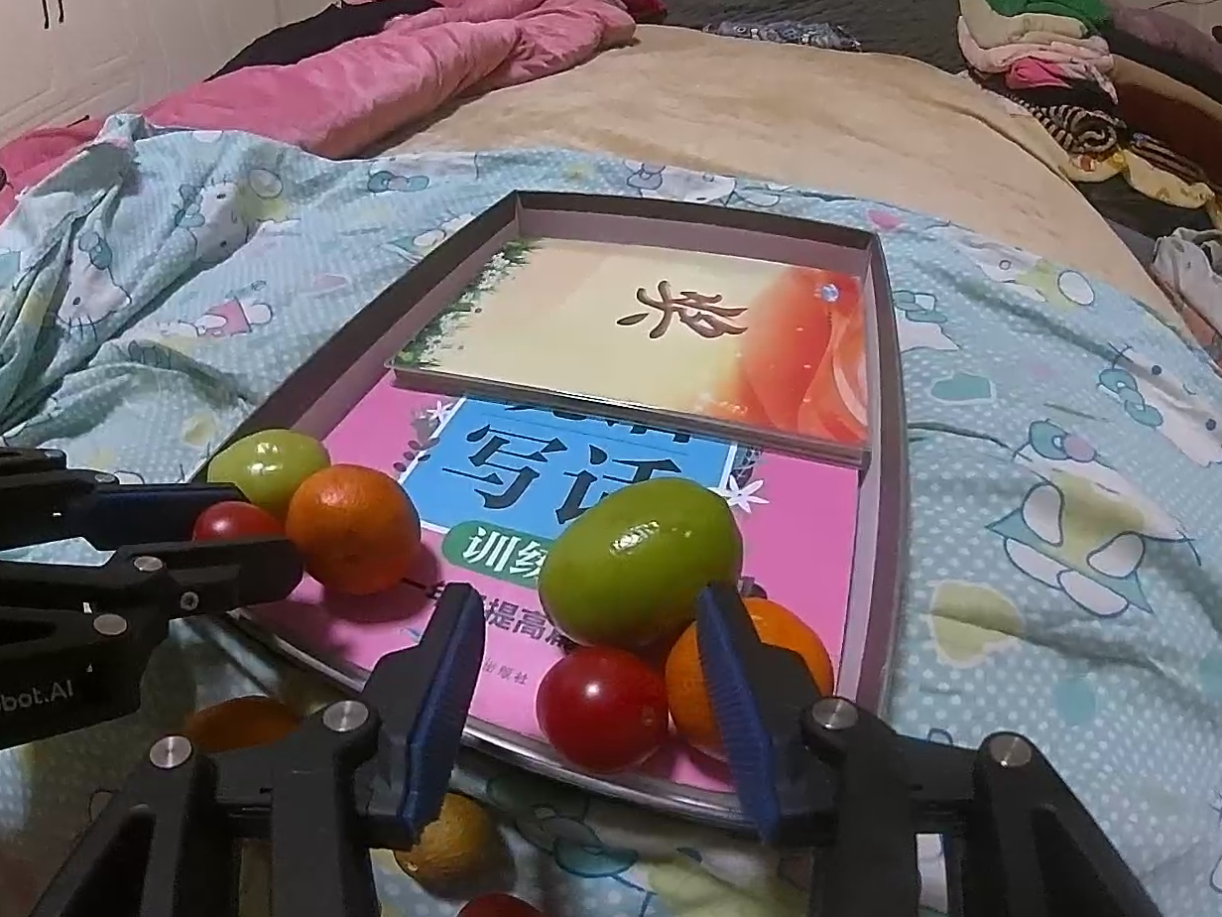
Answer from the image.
Measure the width of the green fruit near 627,572 from the image. Answer in mm.

52 millimeters.

distance from the red tomato near 599,702 to the green fruit near 627,572 in mm?

32 millimeters.

Estimate depth: the red tomato near 599,702. Answer in mm.

127 millimeters.

